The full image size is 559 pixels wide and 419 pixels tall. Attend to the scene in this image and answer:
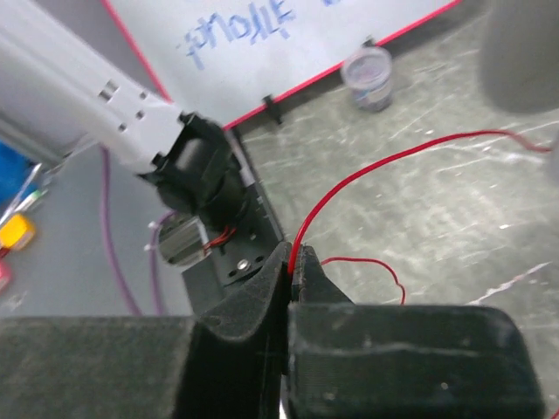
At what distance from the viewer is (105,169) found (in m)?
0.588

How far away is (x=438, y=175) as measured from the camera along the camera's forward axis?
1.351 feet

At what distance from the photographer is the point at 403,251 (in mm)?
387

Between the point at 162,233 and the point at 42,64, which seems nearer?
the point at 42,64

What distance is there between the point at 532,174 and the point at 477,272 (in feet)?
0.409

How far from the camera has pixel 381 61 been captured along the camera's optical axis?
0.447 metres

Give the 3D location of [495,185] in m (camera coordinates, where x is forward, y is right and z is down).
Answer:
(0.382, 0.229, -0.025)

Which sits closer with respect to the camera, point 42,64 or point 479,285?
point 42,64

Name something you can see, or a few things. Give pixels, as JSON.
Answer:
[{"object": "red cable", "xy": [388, 159]}]

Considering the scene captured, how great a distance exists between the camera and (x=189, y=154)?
1.181 ft

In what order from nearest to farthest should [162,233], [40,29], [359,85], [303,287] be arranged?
[303,287] → [40,29] → [359,85] → [162,233]

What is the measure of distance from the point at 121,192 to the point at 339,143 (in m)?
0.326

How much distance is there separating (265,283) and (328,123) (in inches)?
16.84

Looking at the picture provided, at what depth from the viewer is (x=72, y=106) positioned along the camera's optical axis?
0.308 meters

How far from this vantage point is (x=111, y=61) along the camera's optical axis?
592mm

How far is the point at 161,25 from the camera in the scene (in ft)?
1.589

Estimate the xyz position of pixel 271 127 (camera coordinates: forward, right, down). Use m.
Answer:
(0.534, -0.011, -0.114)

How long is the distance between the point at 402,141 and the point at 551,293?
0.225m
